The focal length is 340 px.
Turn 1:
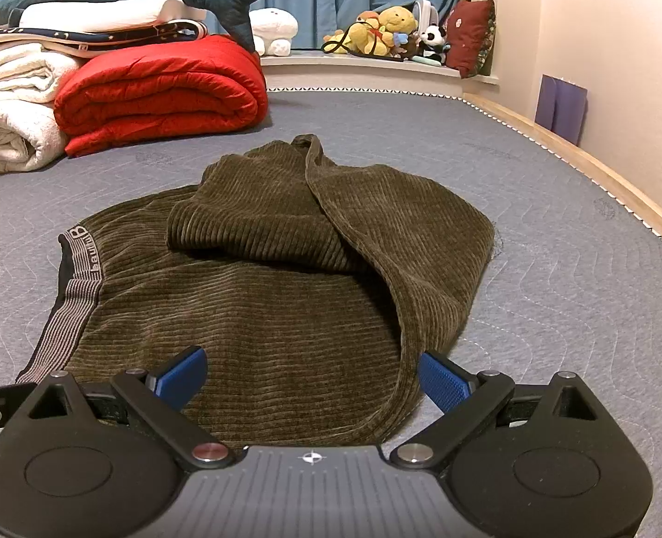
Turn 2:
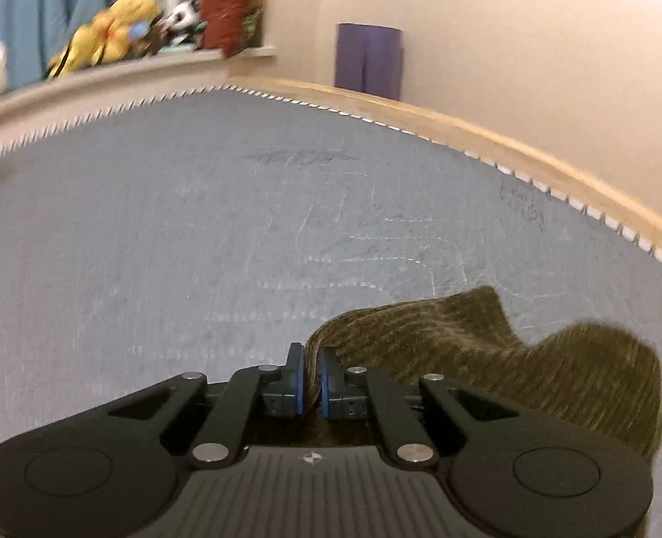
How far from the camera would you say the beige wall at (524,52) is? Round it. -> Roughly 67 centimeters.
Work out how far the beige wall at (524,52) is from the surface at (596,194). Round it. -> Roughly 52 centimeters.
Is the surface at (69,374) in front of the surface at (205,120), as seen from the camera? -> Yes.
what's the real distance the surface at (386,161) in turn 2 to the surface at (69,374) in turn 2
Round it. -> Roughly 46 centimeters.
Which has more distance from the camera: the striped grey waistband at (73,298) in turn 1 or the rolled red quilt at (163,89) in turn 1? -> The rolled red quilt.
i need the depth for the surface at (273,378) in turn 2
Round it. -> Roughly 10 centimeters.
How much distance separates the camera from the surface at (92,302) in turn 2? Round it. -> Roughly 22 centimeters.
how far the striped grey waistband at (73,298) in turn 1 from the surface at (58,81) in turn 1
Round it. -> Roughly 77 centimeters.
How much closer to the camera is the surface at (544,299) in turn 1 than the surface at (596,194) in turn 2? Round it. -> 6 centimeters.
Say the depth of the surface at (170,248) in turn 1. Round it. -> Roughly 37 centimeters.
